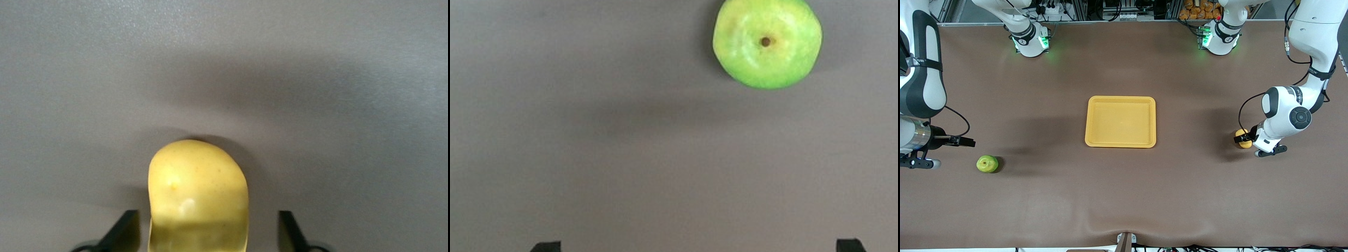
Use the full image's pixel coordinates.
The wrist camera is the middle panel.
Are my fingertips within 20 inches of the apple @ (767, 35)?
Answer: yes
